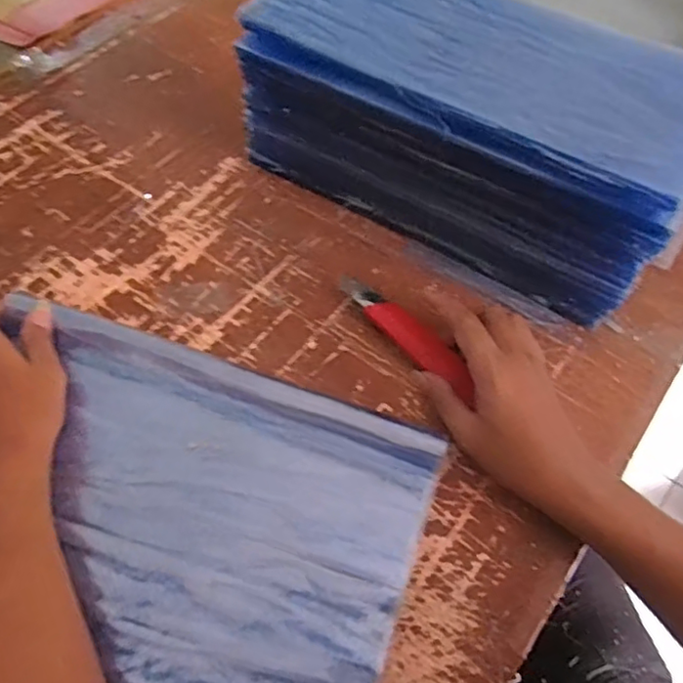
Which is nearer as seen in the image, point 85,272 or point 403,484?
point 403,484

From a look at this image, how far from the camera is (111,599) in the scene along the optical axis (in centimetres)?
40.2

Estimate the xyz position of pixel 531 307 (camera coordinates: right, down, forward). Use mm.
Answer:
(165, -30, 530)

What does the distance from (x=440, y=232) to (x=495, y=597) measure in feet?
1.006

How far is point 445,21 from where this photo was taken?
495mm

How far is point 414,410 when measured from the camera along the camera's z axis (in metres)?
0.485

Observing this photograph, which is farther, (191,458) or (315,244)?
(315,244)

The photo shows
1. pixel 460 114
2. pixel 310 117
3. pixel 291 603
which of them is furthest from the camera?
pixel 310 117

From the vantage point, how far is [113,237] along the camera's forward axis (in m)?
0.576

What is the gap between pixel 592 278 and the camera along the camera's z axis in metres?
0.481

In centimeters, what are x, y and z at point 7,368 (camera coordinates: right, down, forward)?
(-23.4, 1.9, 43.5)

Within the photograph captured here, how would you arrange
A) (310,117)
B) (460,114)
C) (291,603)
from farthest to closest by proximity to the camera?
(310,117)
(460,114)
(291,603)

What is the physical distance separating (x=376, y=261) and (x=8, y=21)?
2.068 feet

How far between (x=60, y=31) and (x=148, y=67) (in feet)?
0.509

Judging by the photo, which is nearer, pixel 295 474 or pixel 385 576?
pixel 385 576

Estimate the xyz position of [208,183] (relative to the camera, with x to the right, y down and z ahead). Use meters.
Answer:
(-0.133, -0.158, 0.618)

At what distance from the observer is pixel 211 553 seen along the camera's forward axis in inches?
16.39

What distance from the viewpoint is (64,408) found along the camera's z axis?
17.92 inches

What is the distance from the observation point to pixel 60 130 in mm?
655

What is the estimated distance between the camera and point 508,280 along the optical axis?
0.538m

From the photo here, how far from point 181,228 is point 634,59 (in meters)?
0.405

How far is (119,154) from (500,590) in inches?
21.26

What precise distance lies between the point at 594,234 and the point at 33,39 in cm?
71.3
